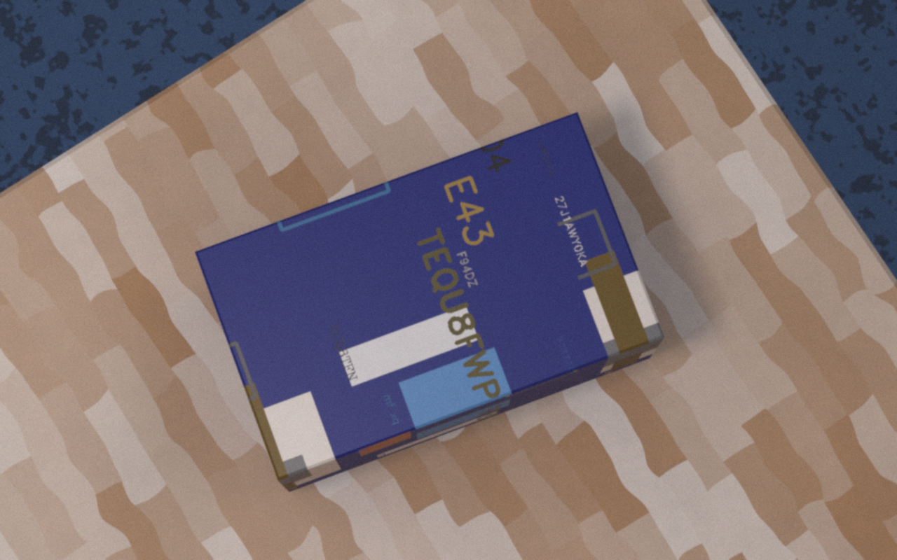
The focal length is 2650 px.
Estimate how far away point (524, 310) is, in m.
0.82
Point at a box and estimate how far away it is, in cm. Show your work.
Location: (430, 302)
Edges: (239, 372), (623, 232)
Size in pixels = √((623 - 239)² + (372 - 232)²) = 409 px
Real size ≈ 12.7 cm
Distance from the camera = focal length · real size / size in pixels = 2650 · 12.7 / 409 = 82.3 cm
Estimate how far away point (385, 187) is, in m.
0.82
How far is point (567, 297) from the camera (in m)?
0.82
